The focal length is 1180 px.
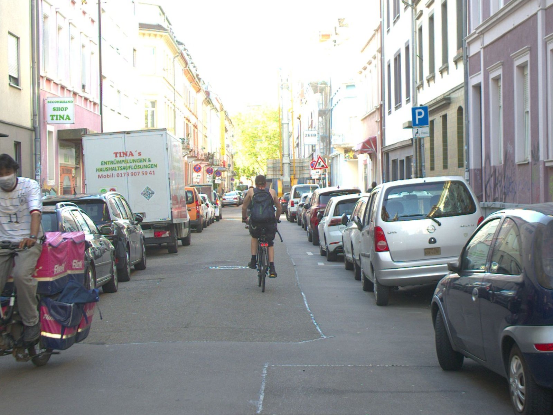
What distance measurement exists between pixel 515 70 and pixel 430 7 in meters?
14.6

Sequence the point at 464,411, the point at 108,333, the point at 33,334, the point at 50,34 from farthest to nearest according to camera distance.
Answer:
the point at 50,34 > the point at 108,333 > the point at 33,334 > the point at 464,411

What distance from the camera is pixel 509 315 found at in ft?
26.2

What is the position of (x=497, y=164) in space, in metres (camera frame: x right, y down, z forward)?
(5.15, -1.00, 27.52)

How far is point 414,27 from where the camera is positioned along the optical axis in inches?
1713

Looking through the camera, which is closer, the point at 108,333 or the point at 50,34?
the point at 108,333

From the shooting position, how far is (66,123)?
3577 centimetres

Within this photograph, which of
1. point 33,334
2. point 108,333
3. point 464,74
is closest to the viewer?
point 33,334

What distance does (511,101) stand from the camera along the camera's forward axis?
26.8 meters

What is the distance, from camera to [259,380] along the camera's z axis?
9.66 meters

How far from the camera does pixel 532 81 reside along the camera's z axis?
24.1 metres

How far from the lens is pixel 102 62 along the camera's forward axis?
46.9 meters

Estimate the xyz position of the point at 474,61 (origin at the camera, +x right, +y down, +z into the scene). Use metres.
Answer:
(5.15, -3.78, 30.76)

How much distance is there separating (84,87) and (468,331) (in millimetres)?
33419

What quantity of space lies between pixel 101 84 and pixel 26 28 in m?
13.9

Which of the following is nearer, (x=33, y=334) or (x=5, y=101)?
(x=33, y=334)

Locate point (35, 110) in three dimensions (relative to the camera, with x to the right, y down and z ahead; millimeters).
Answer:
(-6762, -2686, 33280)

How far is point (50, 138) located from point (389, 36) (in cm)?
2291

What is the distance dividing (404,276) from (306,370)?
17.6ft

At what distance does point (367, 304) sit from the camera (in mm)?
16341

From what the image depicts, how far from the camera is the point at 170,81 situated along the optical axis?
79.4 m

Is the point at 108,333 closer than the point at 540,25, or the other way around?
the point at 108,333

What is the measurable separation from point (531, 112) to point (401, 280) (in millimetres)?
9767
